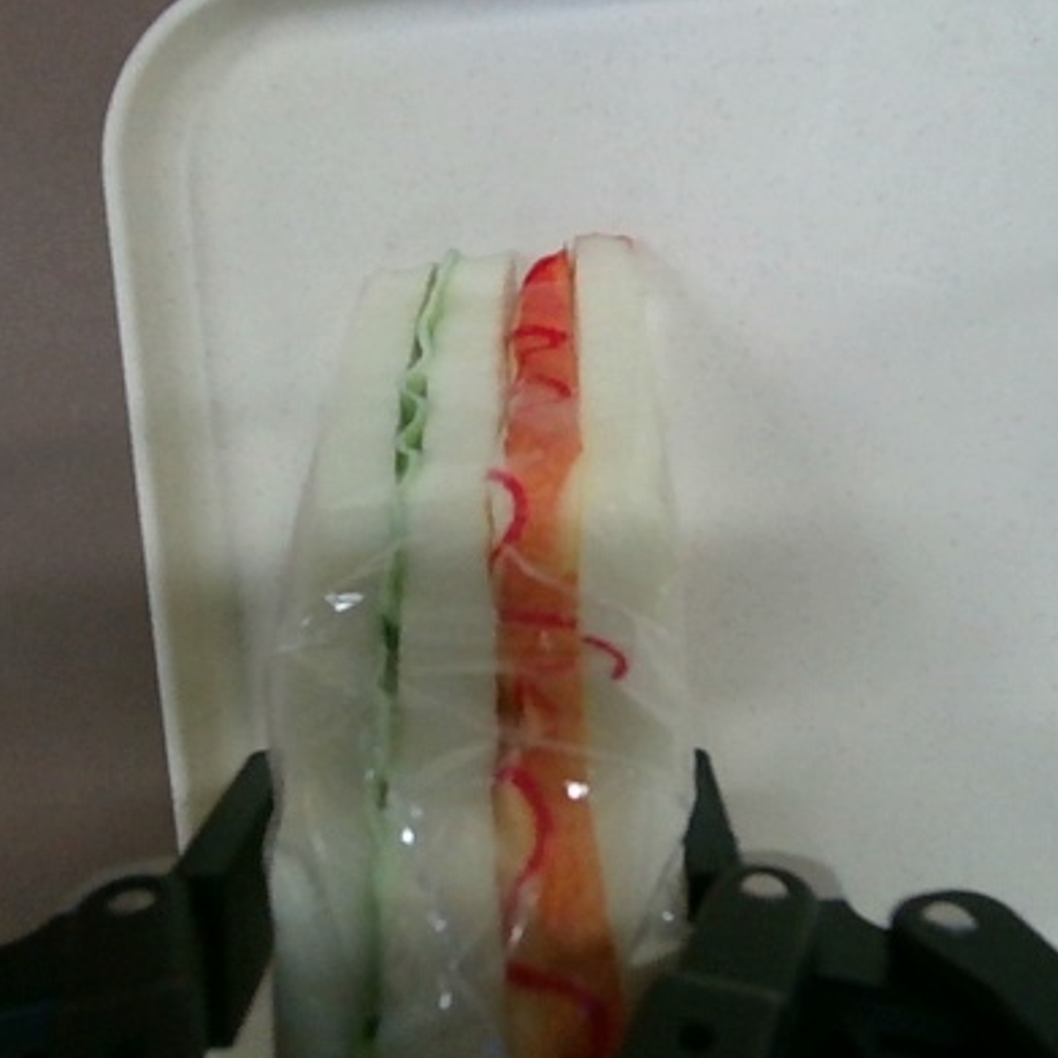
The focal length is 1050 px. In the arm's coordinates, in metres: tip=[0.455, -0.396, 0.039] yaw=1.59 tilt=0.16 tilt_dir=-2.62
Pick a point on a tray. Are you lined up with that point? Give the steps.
Tray: at (1043, 198)
Where the gripper would land: (530, 771)
Offset right in the image ≈ 0.088 m
Offset up in the image ≈ 0.092 m
Image right, in the arm's axes = (cos(yaw), sin(yaw)) = (cos(1.59), sin(1.59)) = (-0.019, 1.000)
Image up, in the arm's axes = (-sin(yaw), cos(yaw)) = (-1.000, -0.019)
Move = offset right * image right + offset up * image up = 0.088 * (-0.019, 1.000) + 0.092 * (-1.000, -0.019) = (-0.094, 0.086) m
Goal = tip + move = (0.455, -0.396) + (-0.094, 0.086) = (0.361, -0.310) m
Distance to move = sqrt((-0.094)^2 + 0.086^2) = 0.127 m
Lined up (within 0.02 m)? 0.127 >= 0.02, so no
